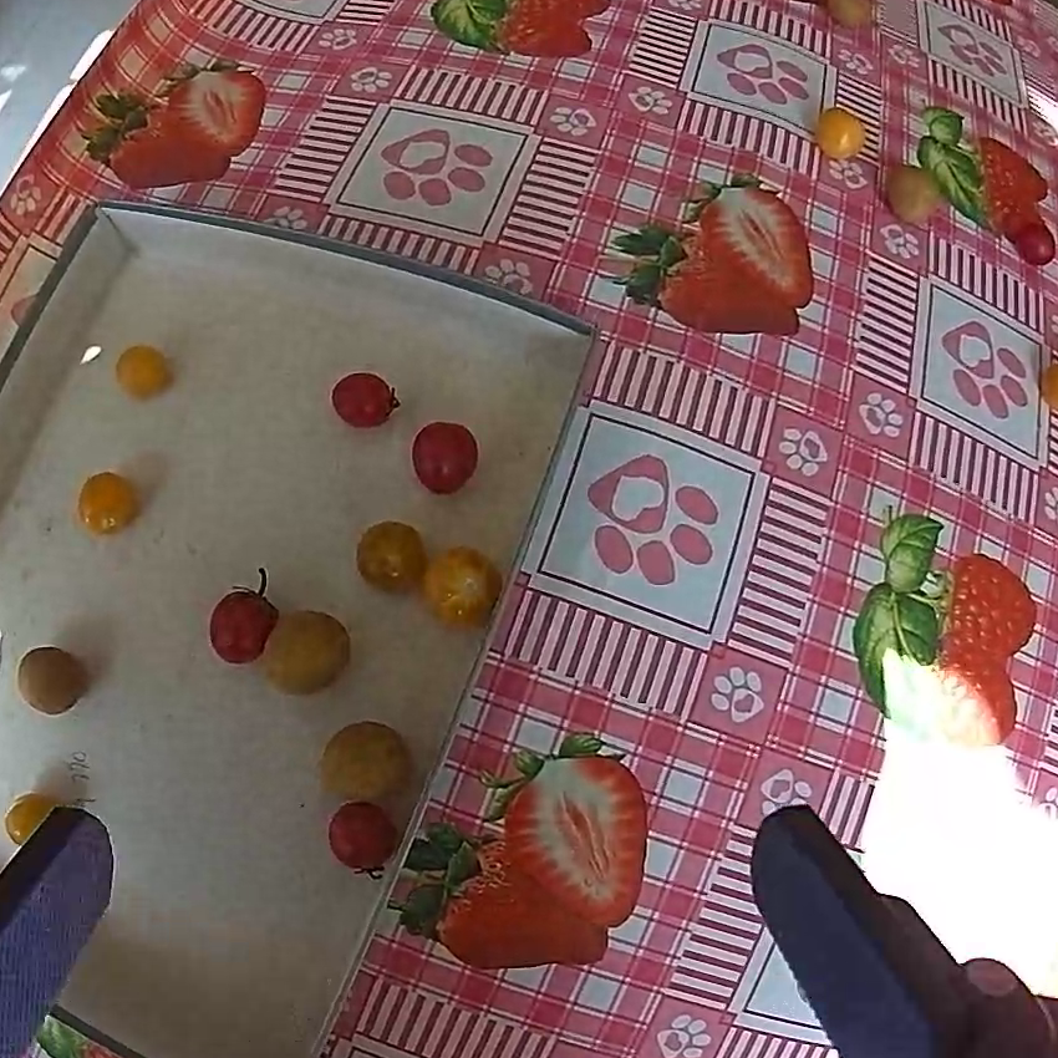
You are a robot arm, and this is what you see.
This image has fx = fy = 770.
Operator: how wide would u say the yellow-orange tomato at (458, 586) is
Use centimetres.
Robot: ~2.4 cm.
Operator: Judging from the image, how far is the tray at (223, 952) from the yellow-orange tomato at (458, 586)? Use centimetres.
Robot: ~15.4 cm.
